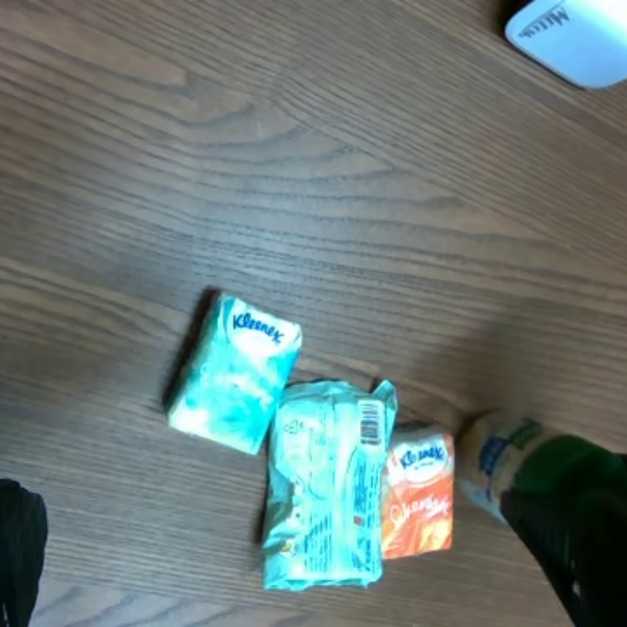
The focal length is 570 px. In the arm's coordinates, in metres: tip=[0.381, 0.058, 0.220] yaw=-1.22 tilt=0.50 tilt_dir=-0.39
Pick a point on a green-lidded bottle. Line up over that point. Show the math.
Green-lidded bottle: pixel (516, 455)
Where the gripper would land: (158, 336)
Offset right in the picture ≈ 0.197 m
Offset up in the picture ≈ -0.071 m
Picture right, in the arm's axes = (cos(yaw), sin(yaw)) = (cos(-1.22), sin(-1.22)) = (0.344, -0.939)
Picture up, in the arm's axes = (-sin(yaw), cos(yaw)) = (0.939, 0.344)
Move = offset right * picture right + offset up * picture up = 0.197 * (0.344, -0.939) + (-0.071) * (0.939, 0.344) = (0.001, -0.209) m
New position = tip + move = (0.381, 0.058) + (0.001, -0.209) = (0.382, -0.151) m
Distance to move = sqrt(0.001^2 + (-0.209)^2) = 0.209 m
Lined up to begin with (within 0.02 m)? 0.209 >= 0.02, so no
